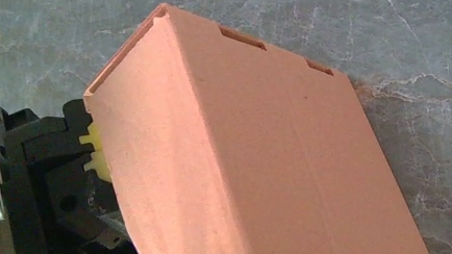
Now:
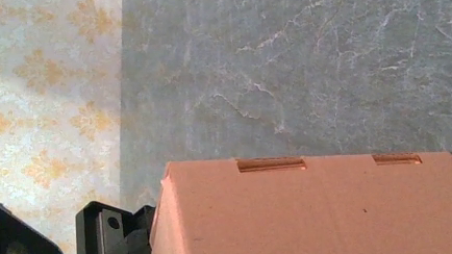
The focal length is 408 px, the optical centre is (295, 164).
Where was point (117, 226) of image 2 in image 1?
moved
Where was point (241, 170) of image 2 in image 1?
moved
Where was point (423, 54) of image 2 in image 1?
hidden
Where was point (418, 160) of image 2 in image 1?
moved
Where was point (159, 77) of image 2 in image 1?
out of view
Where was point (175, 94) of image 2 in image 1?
[13, 64]
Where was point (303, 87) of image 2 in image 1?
hidden
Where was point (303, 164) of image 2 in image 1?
moved
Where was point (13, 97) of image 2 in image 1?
out of view
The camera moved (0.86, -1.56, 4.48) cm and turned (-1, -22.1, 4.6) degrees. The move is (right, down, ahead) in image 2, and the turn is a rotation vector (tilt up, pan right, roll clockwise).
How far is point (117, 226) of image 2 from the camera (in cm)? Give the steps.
In image 1: it moved, so can't triangulate
Depth by eye: about 16.9 cm
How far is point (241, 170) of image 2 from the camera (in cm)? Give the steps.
In image 1: it moved, so can't triangulate
Depth by eye: about 10.6 cm
